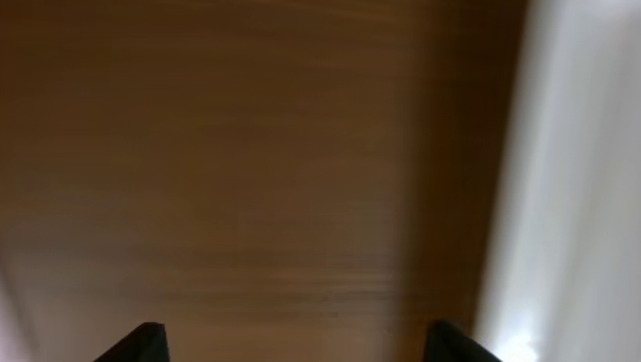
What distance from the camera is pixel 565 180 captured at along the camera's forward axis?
27.7cm

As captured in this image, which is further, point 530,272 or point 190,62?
point 530,272

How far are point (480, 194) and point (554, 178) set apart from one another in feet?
0.141

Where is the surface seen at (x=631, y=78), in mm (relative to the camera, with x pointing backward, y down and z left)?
(-268, -56, -172)

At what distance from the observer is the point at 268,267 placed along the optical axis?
27.8 centimetres

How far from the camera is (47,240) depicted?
26.2 cm

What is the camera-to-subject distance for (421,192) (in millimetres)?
272

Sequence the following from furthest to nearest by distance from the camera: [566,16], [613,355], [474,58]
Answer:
[613,355]
[474,58]
[566,16]

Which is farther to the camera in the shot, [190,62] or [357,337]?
[357,337]

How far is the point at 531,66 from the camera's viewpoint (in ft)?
0.837

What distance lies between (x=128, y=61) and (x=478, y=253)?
22.3 centimetres

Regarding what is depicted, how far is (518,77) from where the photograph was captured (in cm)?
26.0

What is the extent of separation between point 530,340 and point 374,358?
0.320 ft

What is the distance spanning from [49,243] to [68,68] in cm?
9.9

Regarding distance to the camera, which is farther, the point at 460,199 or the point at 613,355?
the point at 613,355

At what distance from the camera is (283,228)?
0.272 meters

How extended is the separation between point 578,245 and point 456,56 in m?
0.136

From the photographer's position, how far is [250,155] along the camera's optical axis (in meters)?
0.260

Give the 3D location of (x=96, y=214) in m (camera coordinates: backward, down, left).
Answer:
(-0.261, 0.018, 0.125)

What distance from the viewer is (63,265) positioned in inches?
10.47

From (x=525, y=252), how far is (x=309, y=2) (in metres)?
0.187

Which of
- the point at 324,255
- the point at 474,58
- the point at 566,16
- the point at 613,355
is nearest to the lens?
the point at 566,16

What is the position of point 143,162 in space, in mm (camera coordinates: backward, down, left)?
(-256, -10, 97)
